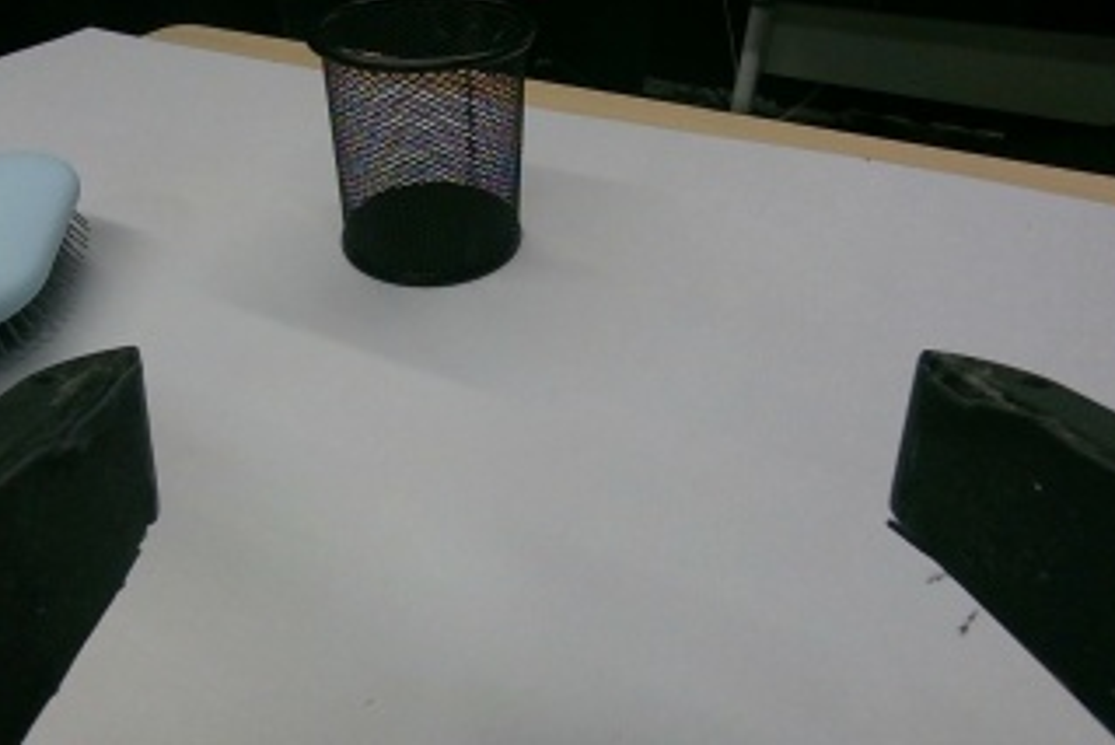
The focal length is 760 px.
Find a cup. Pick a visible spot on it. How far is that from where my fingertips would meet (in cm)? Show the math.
Where the fingertips would meet: at (512, 368), depth ≈ 11.2 cm
Cup: at (445, 96), depth ≈ 27.3 cm
Forward = object depth - fingertip depth = 27.3 - 11.2 = 16.1 cm
Right of the fingertips ≈ -1.1 cm
Down from the fingertips ≈ -8.8 cm
Distance = sqrt(forward^2 + right^2 + down^2) = sqrt(16.1^2 + (-1.1)^2 + (-8.8)^2) = 18.4 cm
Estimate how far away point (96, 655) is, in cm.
19.6
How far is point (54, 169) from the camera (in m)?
0.33
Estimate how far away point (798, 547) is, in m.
0.22
